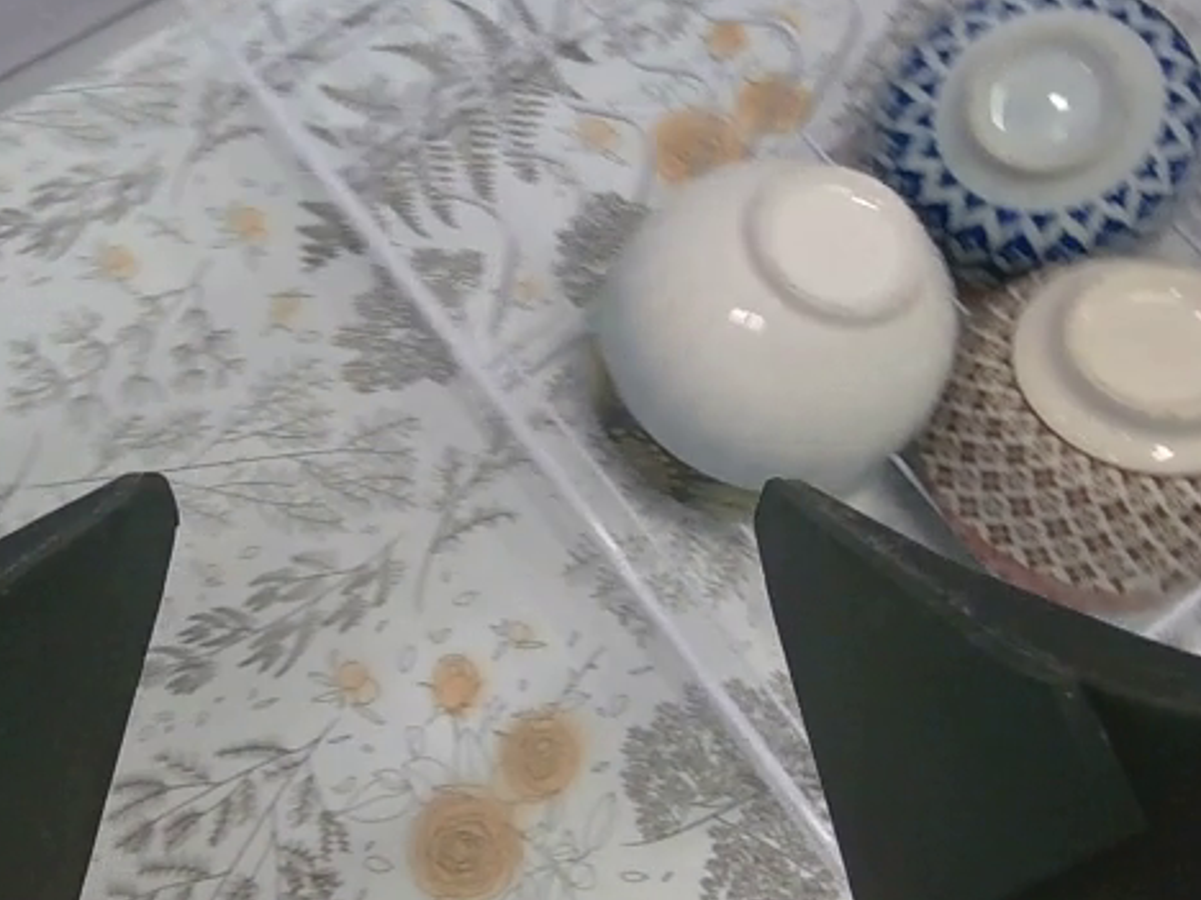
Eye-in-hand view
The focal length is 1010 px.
Query: the white bowl at (x=776, y=319) vs the rack at (x=468, y=67), which is further away
Result: the rack
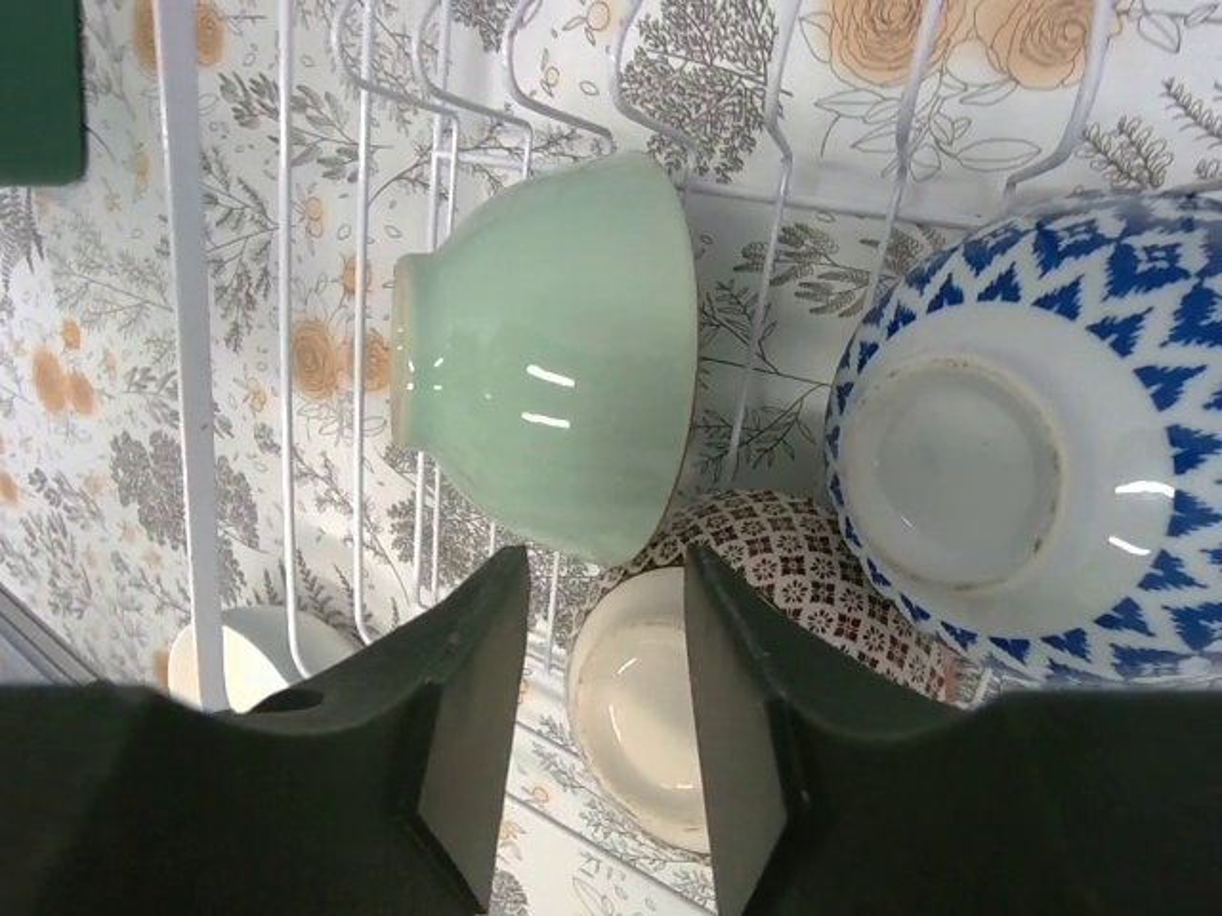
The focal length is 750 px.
Query: the white bowl at (x=260, y=668) vs the brown patterned bowl at (x=631, y=697), which is further away
Result: the white bowl
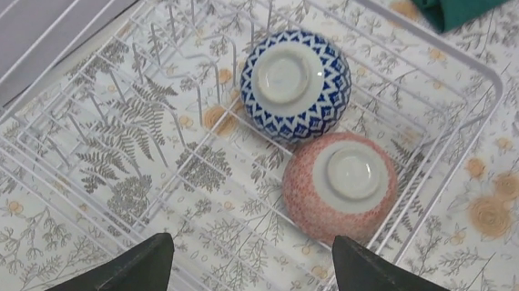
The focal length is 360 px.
Query: the dark green cloth at (x=449, y=1) vs the blue-and-white patterned bowl at (x=295, y=80), which is further away
Result: the dark green cloth
